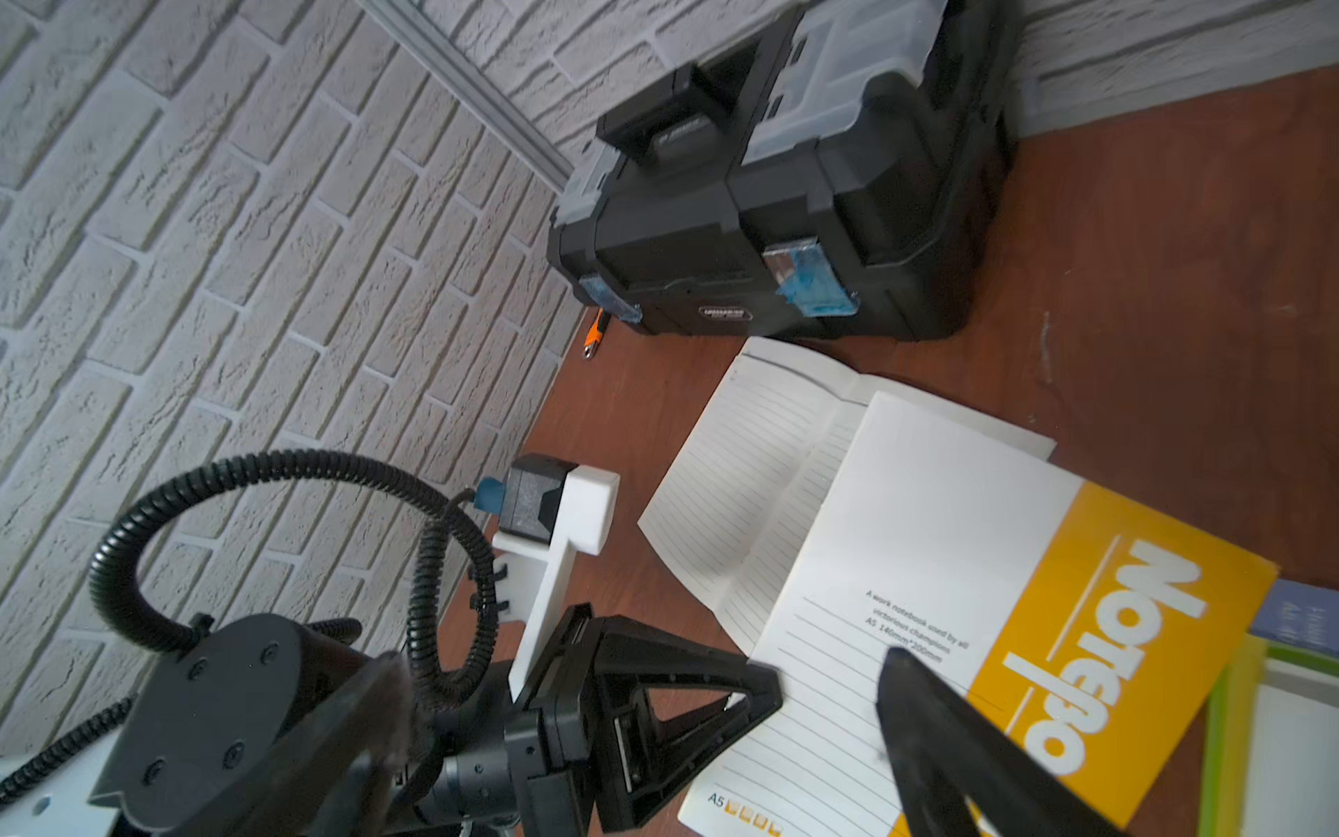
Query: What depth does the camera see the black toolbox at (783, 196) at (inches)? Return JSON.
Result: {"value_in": 11.7}
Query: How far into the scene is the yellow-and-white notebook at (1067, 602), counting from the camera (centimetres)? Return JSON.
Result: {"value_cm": 17.4}
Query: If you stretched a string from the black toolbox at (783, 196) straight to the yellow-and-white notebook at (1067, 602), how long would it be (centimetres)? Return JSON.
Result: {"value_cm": 24.0}
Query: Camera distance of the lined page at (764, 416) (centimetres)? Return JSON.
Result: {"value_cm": 43.4}
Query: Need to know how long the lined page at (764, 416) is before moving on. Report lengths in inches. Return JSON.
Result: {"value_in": 8.1}
